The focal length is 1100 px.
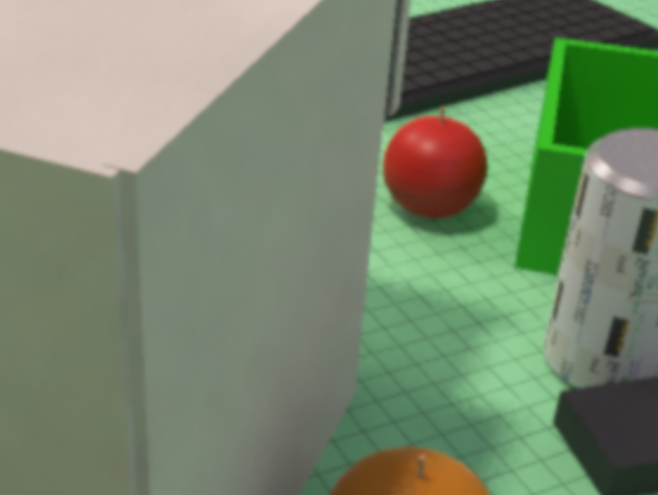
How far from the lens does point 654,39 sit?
0.93 m

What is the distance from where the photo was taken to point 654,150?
1.716 feet

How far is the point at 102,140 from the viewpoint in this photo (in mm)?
266

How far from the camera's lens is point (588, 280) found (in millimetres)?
530

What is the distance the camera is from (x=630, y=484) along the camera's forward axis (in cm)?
49.5

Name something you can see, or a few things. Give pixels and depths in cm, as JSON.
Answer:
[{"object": "can", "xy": [635, 256], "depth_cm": 50.9}]

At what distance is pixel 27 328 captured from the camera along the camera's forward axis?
11.35 inches

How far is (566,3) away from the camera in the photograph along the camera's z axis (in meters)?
0.98
